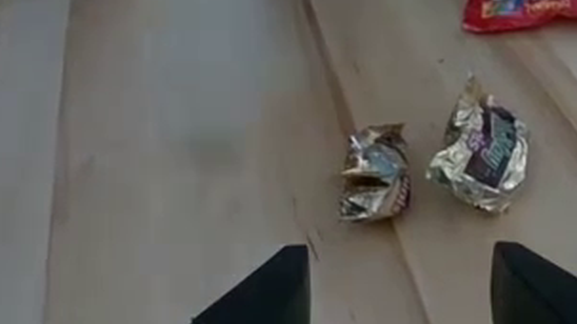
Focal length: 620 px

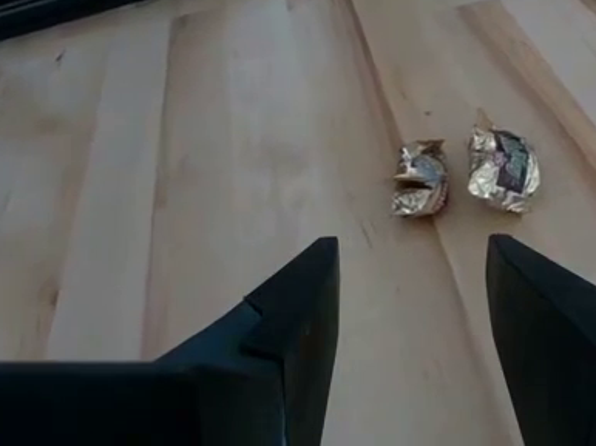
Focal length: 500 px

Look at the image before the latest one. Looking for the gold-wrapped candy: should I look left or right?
Right
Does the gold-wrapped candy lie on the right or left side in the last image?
Right
